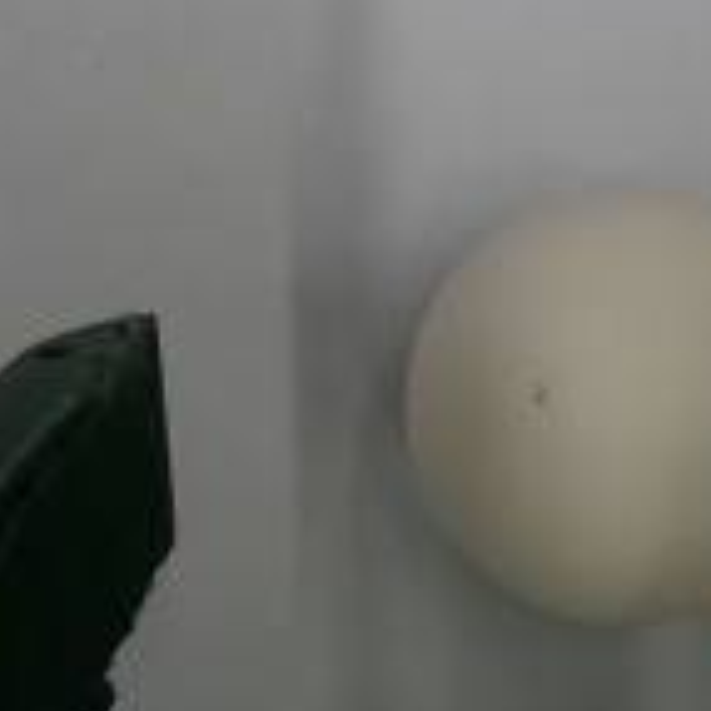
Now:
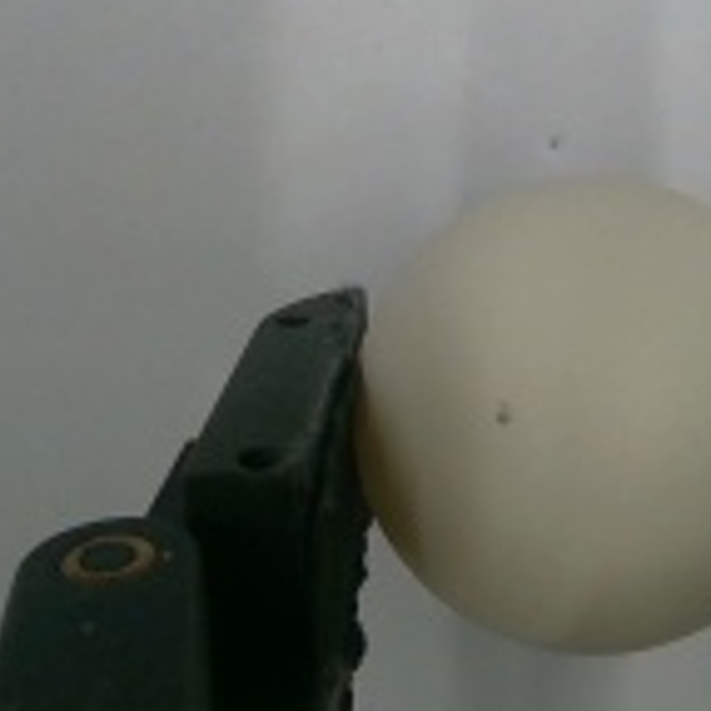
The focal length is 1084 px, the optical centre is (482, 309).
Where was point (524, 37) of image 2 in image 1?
[558, 146]
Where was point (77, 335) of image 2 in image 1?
hidden
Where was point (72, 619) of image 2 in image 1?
on the gripper
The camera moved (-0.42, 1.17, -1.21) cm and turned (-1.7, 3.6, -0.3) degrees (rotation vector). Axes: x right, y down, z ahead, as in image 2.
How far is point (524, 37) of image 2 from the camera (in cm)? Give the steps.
Match in image 1: (558, 146)
Lens distortion: small
Without the rotation = (558, 146) rotated by (1.7, -3.6, 0.3) degrees = (491, 114)
Parallax in y = 114 - 37 = 77 px
Pixels from centre = 114 - 309 = -195 px
Depth = (focal length * move down - pixels from centre * move ahead) / parallax = (1084 * 1.17 - (-195) * (-1.21)) / 77 = (1268.28 - 235.95) / 77 = 1032.33 / 77 = 13.4 cm
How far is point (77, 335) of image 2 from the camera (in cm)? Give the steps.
Match in image 1: hidden, so can't triangulate
Depth by eye: about 14.2 cm
